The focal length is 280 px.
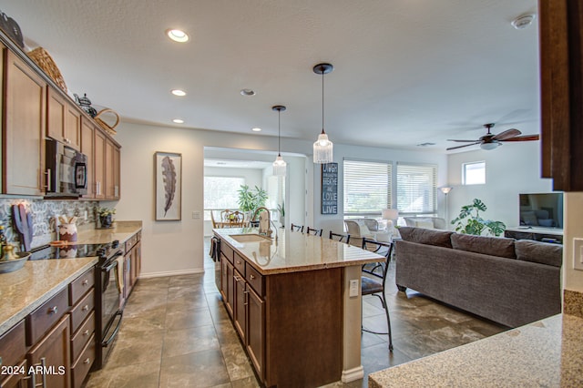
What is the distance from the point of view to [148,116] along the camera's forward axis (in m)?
4.16

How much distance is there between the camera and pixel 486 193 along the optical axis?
6.60m

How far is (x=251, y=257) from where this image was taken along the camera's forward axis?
6.88 ft

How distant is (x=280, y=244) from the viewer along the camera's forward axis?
269cm

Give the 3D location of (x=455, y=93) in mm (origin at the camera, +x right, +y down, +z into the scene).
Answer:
(1956, -1204, 3295)

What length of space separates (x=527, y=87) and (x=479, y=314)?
8.46ft

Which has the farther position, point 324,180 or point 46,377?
point 324,180

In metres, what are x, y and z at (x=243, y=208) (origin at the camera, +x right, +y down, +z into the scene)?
(-1.66, 0.49, 9.56)

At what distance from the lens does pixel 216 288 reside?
13.5 feet

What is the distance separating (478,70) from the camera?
2.70 metres

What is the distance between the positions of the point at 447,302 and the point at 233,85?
11.7 feet

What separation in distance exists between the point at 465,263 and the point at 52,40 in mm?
4392

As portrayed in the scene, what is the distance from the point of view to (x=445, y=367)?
747 millimetres

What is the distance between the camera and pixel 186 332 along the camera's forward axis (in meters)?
2.77

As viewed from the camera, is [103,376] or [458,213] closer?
[103,376]

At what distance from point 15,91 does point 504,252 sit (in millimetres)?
4159

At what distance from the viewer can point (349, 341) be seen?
2.00 meters

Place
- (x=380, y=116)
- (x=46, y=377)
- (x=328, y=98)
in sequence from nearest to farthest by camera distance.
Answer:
(x=46, y=377) → (x=328, y=98) → (x=380, y=116)

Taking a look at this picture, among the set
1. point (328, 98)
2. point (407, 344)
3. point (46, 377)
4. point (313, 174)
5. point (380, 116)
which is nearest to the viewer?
point (46, 377)

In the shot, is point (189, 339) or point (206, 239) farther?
point (206, 239)

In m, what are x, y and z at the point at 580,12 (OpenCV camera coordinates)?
(0.42, -0.27, 0.40)

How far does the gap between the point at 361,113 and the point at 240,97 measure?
1775mm

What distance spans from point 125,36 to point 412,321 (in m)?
3.78
